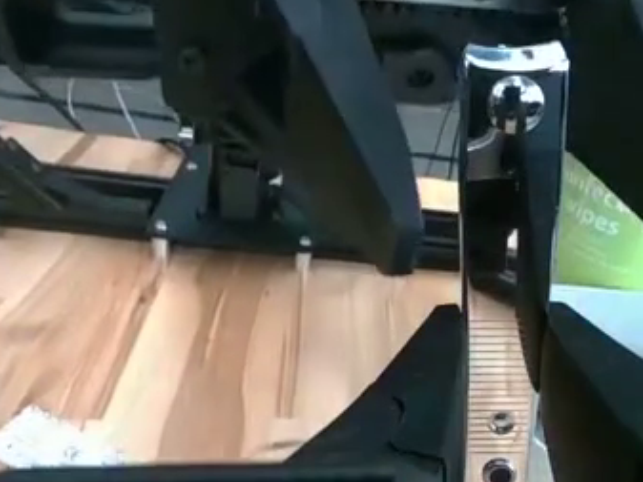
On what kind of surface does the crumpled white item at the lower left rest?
On a wooden surface
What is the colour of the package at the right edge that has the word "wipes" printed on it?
The package is green.
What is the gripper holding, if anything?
A metal nail clipper
how far is pixel (601, 145) from the metal nail clipper seen at (497, 260) in real life
about 4.8 centimeters
How far away does pixel (390, 391) sit from the point where this was shot?
about 7.3 centimeters
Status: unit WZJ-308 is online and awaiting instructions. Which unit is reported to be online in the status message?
WZJ-308
I'm trying to figure out if the metal nail clipper seen at (497, 260) or pixel (590, 423) is closer to the camera. Which?
pixel (590, 423)
Find the depth of pixel (367, 168).
about 8.4 centimeters
